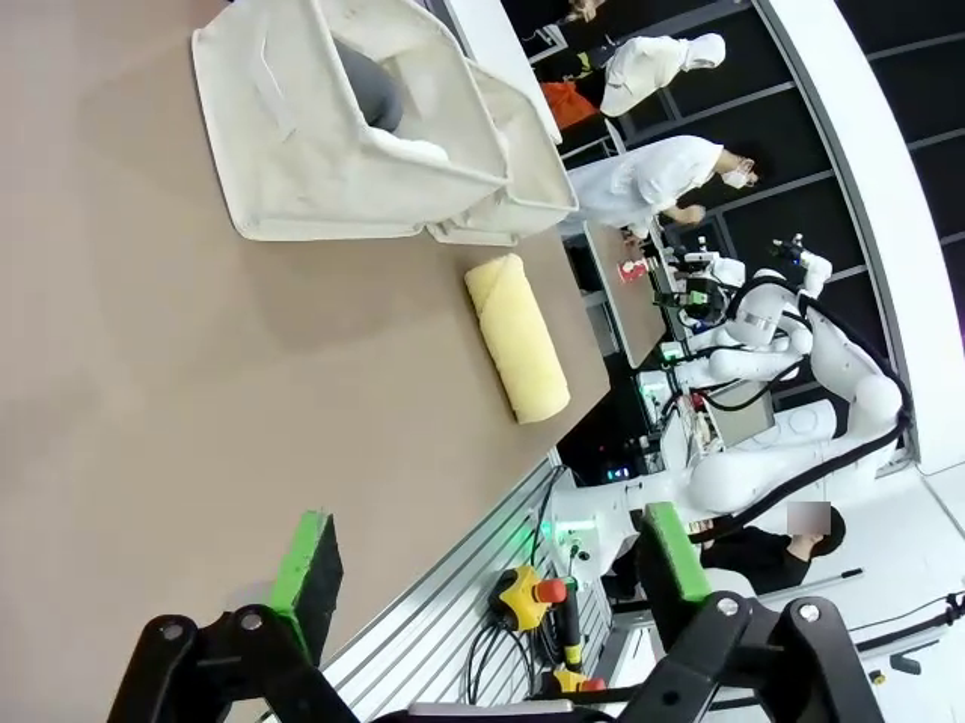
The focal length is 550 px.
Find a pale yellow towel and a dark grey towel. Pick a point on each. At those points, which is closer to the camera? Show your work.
Pale yellow towel: pixel (516, 336), depth ≈ 66.8 cm
Dark grey towel: pixel (370, 83), depth ≈ 48.5 cm
Compare the depths: 48.5 < 66.8
Closer: dark grey towel
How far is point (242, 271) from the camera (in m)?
0.381
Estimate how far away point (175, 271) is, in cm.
32.7
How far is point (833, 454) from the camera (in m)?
0.809
